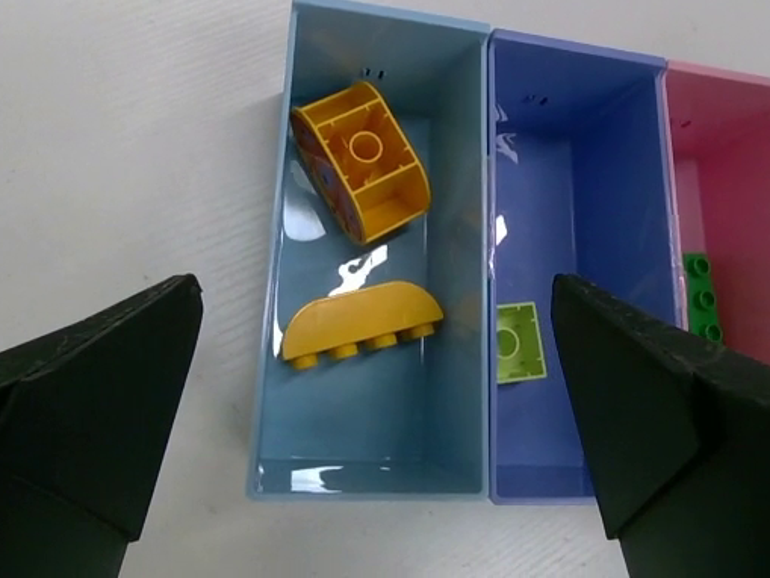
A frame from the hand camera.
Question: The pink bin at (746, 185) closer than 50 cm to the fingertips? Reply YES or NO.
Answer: YES

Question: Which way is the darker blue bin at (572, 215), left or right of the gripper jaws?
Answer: right

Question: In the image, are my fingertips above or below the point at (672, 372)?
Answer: above

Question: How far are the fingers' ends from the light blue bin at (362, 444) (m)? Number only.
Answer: 0.120

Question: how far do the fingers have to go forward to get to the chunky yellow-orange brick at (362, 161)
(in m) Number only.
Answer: 0.082

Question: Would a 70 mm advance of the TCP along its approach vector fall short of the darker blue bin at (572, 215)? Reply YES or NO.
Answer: YES

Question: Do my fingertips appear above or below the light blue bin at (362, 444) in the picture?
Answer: above

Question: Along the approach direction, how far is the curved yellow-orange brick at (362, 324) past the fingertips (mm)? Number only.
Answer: 30

